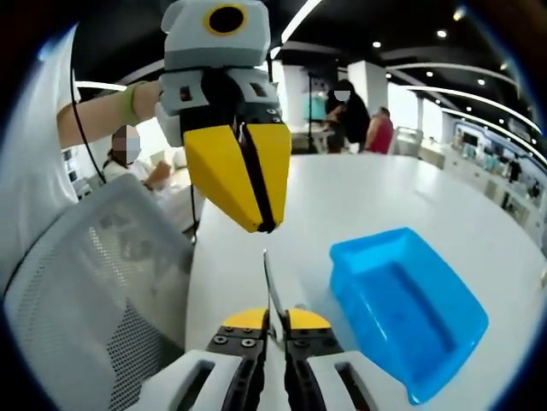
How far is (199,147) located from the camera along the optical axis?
0.063 metres

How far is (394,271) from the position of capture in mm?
192

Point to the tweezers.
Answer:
[269, 286]

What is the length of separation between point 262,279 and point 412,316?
18.2cm

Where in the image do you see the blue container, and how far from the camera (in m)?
[402,300], 0.154 m

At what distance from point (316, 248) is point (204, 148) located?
218 millimetres

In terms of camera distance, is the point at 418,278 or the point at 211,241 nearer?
the point at 418,278

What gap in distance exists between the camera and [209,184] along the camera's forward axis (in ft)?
0.213

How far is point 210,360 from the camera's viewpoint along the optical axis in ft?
0.152

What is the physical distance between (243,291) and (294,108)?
420.6 cm

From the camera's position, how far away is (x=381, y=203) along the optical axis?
0.358 metres

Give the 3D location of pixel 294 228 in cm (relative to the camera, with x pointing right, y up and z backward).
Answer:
(3.1, -1.4, -29.7)

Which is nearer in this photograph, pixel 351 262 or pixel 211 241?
pixel 351 262

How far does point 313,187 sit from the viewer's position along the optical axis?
439mm

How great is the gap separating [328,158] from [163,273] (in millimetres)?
711

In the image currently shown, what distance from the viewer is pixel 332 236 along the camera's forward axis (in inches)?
10.67

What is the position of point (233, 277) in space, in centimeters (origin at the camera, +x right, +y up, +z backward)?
(-5.2, -7.2, -21.3)

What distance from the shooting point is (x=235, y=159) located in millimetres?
67

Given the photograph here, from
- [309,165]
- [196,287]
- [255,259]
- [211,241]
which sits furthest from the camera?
[309,165]
